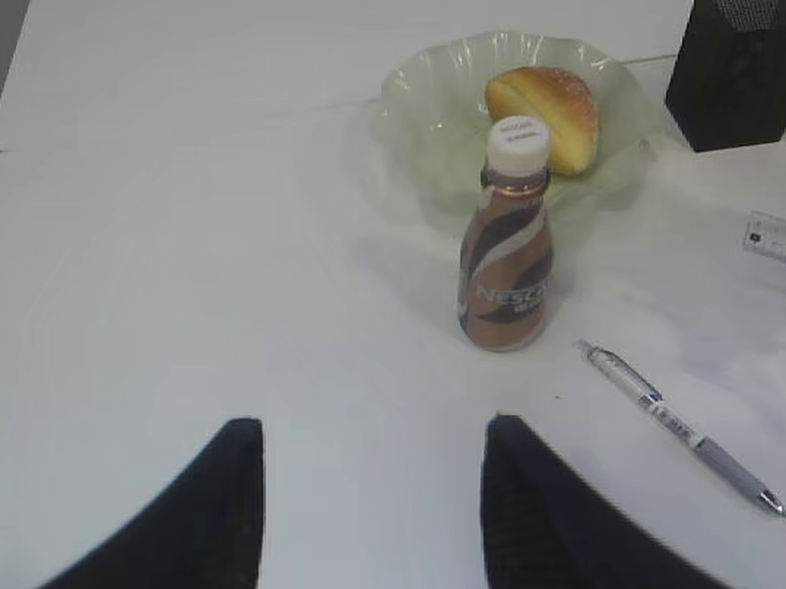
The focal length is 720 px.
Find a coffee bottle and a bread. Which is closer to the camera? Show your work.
Coffee bottle: pixel (506, 266), depth ~ 41.5 cm
Bread: pixel (545, 105), depth ~ 55.1 cm
Comparison: 41.5 < 55.1
Closer: coffee bottle
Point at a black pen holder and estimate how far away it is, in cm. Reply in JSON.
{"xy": [754, 56], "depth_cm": 51.6}
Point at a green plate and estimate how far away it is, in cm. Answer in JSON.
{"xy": [431, 127], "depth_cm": 61.3}
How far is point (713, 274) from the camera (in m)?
0.505
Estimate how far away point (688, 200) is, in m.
0.551
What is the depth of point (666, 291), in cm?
49.8
